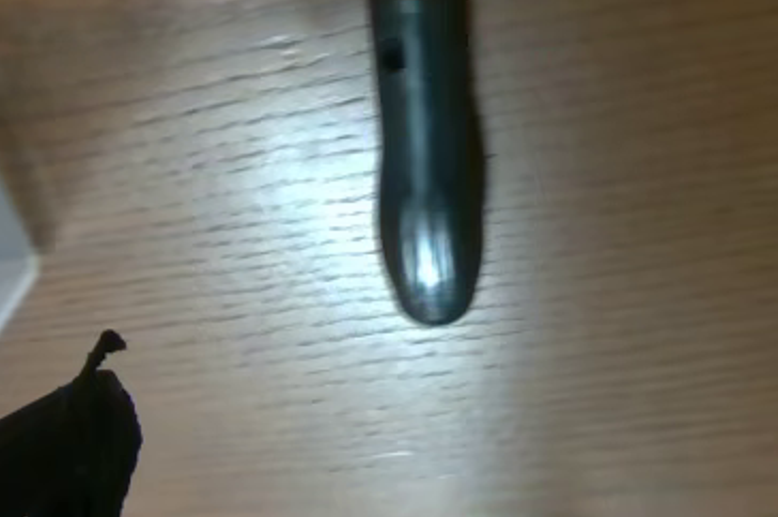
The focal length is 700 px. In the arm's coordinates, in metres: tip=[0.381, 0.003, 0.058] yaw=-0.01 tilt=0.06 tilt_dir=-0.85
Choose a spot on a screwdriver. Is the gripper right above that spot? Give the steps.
Screwdriver: pixel (430, 204)
Where the gripper would land: (450, 233)
Offset right in the image ≈ -0.004 m
Offset up in the image ≈ 0.007 m
Image right, in the arm's axes = (cos(yaw), sin(yaw)) = (cos(-0.01), sin(-0.01)) = (1.000, -0.010)
Image up, in the arm's axes = (-sin(yaw), cos(yaw)) = (0.010, 1.000)
Move = offset right × image right + offset up × image up = -0.004 × (1.000, -0.010) + 0.007 × (0.010, 1.000) = (-0.004, 0.007) m
New position = tip + move = (0.381, 0.003) + (-0.004, 0.007) = (0.377, 0.010) m
Distance to move = √((-0.004)² + 0.007²) = 0.008 m
Lined up (within 0.02 m)? 0.008 < 0.02, so yes
